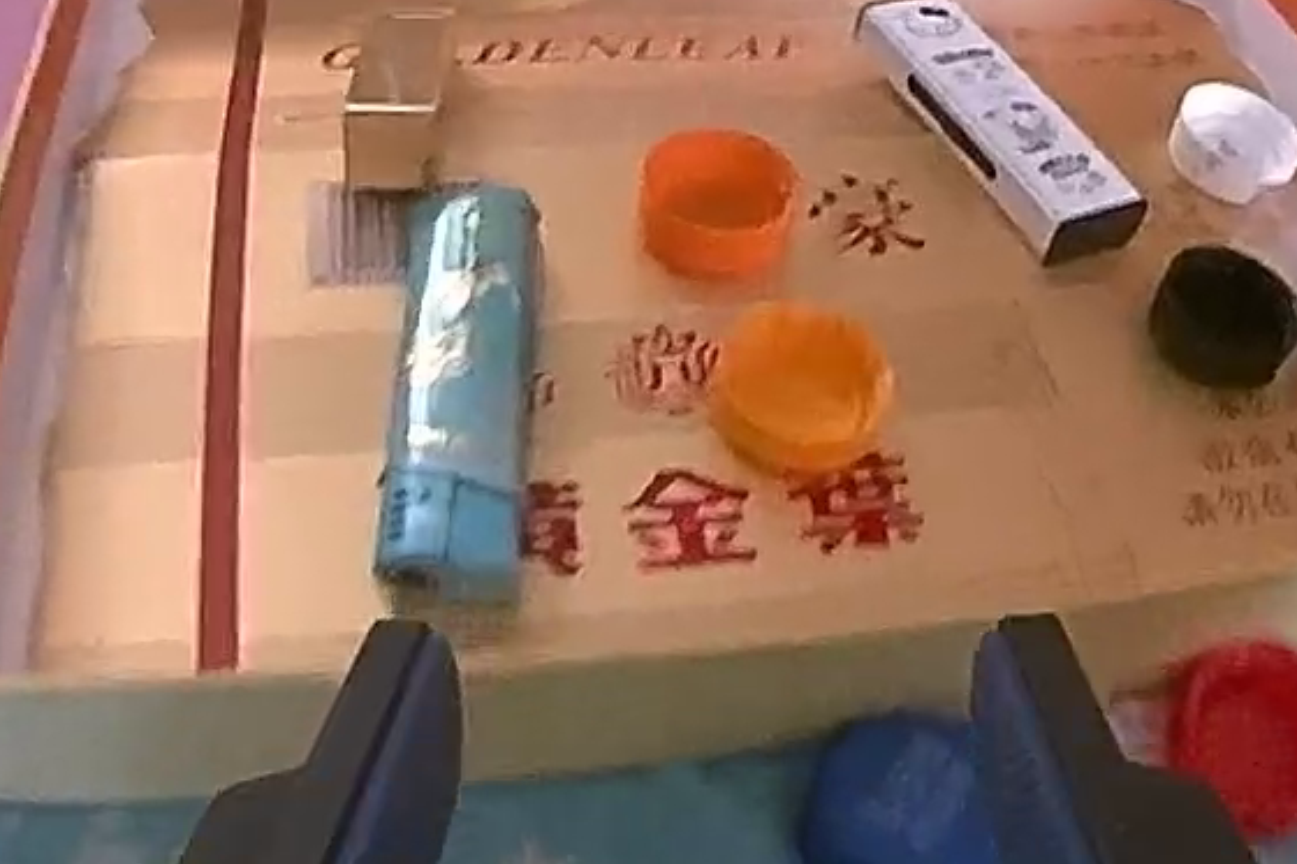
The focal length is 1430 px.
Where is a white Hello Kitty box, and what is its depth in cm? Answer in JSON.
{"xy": [1001, 126], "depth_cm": 29.2}
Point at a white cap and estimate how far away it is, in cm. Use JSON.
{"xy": [1233, 137], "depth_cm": 30.6}
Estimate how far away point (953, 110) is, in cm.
29.9
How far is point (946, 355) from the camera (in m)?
0.260
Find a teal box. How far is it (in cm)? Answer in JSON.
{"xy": [464, 385], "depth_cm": 22.4}
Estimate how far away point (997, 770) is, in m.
0.109
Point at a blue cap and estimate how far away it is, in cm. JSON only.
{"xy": [892, 814], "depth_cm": 18.0}
